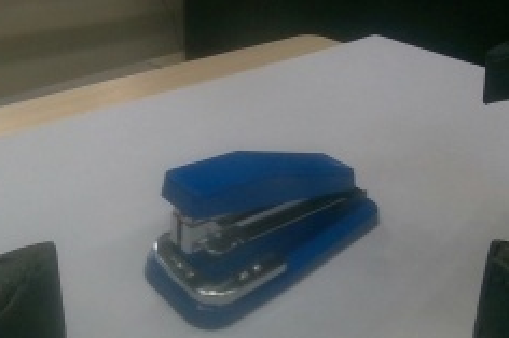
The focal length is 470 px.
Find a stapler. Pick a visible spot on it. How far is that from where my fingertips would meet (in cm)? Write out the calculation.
Where the fingertips would meet: pixel (260, 263), depth: about 11.4 cm
Stapler: pixel (272, 209), depth: about 22.8 cm
Forward = object depth - fingertip depth = 22.8 - 11.4 = 11.4 cm
Right of the fingertips: about 1.6 cm
Down from the fingertips: about -1.9 cm
Distance = sqrt(forward^2 + right^2 + down^2) = sqrt(11.4^2 + 1.6^2 + (-1.9)^2) = 11.7 cm
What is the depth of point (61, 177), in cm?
29.7
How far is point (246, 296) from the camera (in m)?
0.212
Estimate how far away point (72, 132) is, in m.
0.345
